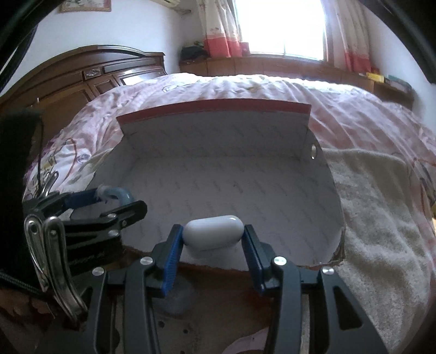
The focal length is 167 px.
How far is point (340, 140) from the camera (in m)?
0.23
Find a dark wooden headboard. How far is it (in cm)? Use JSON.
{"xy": [95, 73], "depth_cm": 78.7}
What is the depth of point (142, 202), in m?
0.15
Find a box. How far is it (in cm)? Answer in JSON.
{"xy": [215, 108], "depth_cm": 18.5}
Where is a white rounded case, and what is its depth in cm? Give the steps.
Position in the image: (212, 231)
Opposite edges: (211, 217), (216, 249)
Span in pixels = sqrt((216 - 211)**2 + (249 - 217)**2) = 32 px
True span ~ 2.2 cm
Distance = focal length * true span / span in pixels = 167 * 2.2 / 32 = 11.5 cm
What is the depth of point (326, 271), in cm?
6.0
